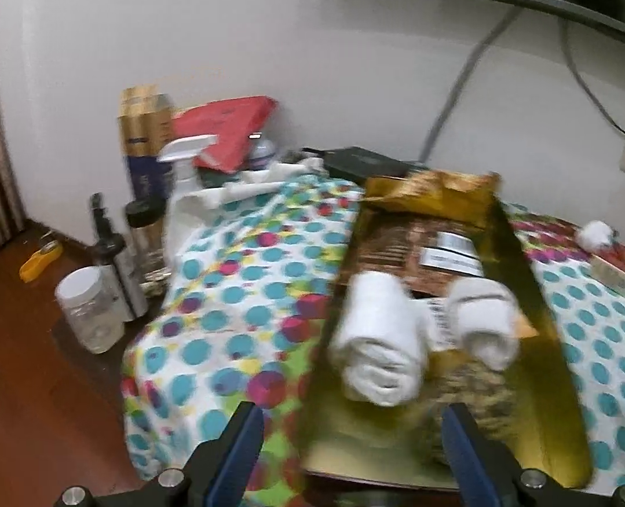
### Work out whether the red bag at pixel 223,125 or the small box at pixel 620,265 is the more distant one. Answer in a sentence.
Checking the red bag at pixel 223,125 against the small box at pixel 620,265, the farther from the camera turns out to be the red bag.

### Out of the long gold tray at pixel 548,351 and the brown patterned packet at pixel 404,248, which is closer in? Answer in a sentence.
Comparing the long gold tray at pixel 548,351 with the brown patterned packet at pixel 404,248, the nearer to the camera is the long gold tray.

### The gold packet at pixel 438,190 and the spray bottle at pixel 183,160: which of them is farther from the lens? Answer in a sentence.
In this photo, of the gold packet at pixel 438,190 and the spray bottle at pixel 183,160, the more distant one is the spray bottle.

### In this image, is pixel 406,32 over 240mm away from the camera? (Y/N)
Y

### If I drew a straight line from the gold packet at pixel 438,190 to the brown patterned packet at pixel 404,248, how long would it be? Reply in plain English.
Straight-line distance, the gold packet at pixel 438,190 to the brown patterned packet at pixel 404,248: 65mm.

